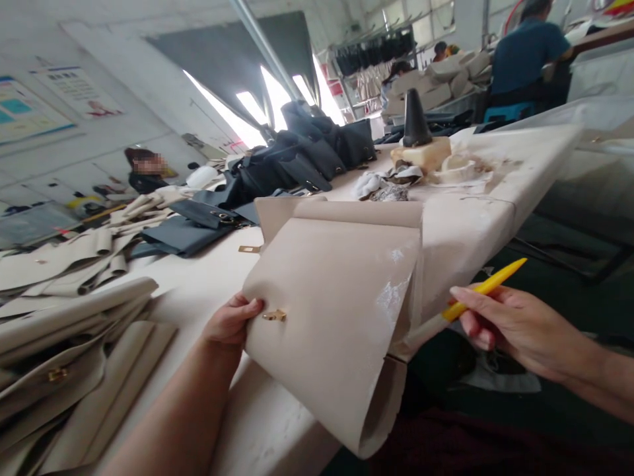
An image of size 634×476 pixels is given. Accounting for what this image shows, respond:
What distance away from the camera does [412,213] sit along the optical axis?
0.267 m

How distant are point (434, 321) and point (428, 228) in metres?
0.244

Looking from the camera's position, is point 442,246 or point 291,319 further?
point 442,246

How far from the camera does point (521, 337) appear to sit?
0.439 feet

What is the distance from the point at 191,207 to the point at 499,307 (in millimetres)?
889

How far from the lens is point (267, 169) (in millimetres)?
901

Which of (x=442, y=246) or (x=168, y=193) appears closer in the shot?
(x=442, y=246)

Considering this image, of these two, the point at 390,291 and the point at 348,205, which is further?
the point at 348,205

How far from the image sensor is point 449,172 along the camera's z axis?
1.428 ft

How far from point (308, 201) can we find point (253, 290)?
0.650 ft

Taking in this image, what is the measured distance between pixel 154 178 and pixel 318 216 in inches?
107.89

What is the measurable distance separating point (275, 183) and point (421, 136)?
674 mm

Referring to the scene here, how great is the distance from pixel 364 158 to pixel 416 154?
0.422 metres

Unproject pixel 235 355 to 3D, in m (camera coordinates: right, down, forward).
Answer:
(-0.097, 0.195, 0.288)

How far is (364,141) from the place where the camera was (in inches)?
32.20

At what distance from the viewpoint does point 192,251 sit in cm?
73.1

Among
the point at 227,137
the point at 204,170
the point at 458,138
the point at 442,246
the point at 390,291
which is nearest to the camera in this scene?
the point at 390,291

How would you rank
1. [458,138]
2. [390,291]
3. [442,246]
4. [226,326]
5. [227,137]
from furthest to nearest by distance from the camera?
[227,137] > [458,138] > [442,246] > [226,326] > [390,291]

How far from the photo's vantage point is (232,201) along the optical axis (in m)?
0.977

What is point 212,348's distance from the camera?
0.920ft

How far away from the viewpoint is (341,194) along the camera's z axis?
69.7 centimetres

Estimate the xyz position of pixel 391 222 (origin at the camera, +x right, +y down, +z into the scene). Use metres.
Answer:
(0.102, -0.028, 0.267)

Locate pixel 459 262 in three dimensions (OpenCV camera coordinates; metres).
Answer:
(0.215, 0.050, 0.280)
